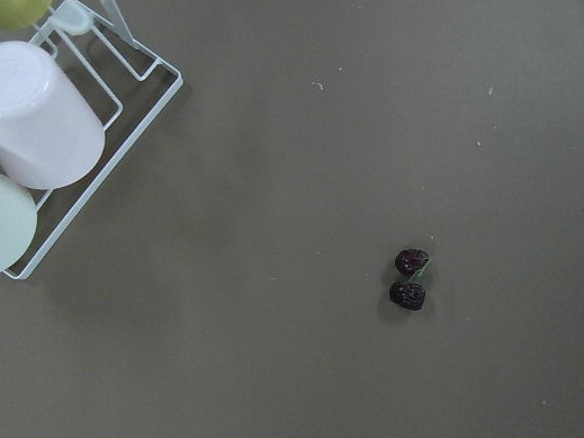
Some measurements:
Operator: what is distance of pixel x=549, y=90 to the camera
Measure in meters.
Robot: 0.505
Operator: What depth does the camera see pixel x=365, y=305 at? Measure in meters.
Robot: 0.460
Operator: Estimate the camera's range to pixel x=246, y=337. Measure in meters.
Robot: 0.450
